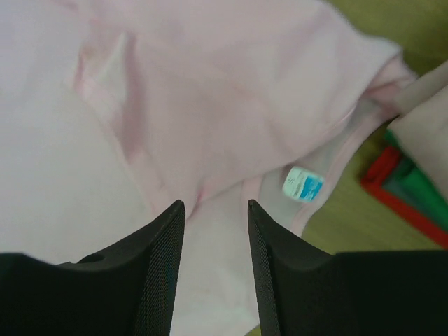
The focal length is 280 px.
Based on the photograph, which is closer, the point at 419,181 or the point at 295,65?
the point at 419,181

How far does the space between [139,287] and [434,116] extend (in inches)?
6.14

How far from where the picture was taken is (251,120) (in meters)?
0.215

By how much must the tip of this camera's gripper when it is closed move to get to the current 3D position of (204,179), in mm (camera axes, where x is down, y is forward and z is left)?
(-12, 80, 12)

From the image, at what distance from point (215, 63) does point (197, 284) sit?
194 millimetres

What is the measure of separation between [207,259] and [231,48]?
178mm

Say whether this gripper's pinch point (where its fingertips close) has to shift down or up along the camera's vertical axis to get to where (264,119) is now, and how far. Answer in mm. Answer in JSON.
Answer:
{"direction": "up", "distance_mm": 58}

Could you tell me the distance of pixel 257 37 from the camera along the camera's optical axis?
7.95 inches

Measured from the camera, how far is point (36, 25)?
208 mm

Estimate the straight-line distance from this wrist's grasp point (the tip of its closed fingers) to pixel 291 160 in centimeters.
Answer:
7.5

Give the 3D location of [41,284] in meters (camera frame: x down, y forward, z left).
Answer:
(0.017, 0.039, 0.027)

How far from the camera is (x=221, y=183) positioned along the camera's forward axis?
0.229 metres

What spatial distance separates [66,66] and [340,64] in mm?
207

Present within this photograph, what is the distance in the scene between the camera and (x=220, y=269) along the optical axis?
0.819 ft

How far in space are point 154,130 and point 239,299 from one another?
0.172 meters

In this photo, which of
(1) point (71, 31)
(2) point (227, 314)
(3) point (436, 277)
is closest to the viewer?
(3) point (436, 277)

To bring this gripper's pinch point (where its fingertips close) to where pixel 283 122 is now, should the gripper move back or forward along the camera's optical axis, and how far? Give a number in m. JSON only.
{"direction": "forward", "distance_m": 0.048}

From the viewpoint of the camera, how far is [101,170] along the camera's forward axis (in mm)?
233

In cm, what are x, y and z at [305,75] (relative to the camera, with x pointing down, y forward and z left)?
(-6.9, 19.9, -5.8)

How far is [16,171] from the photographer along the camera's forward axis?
23.7 cm

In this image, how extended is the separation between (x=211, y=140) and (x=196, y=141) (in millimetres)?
13

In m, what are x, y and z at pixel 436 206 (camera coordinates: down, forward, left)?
(0.023, 0.168, -0.131)

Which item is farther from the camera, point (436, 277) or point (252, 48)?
point (252, 48)

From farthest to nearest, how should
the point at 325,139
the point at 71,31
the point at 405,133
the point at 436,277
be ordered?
1. the point at 71,31
2. the point at 325,139
3. the point at 405,133
4. the point at 436,277

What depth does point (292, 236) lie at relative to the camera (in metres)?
0.093

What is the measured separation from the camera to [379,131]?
0.213 m
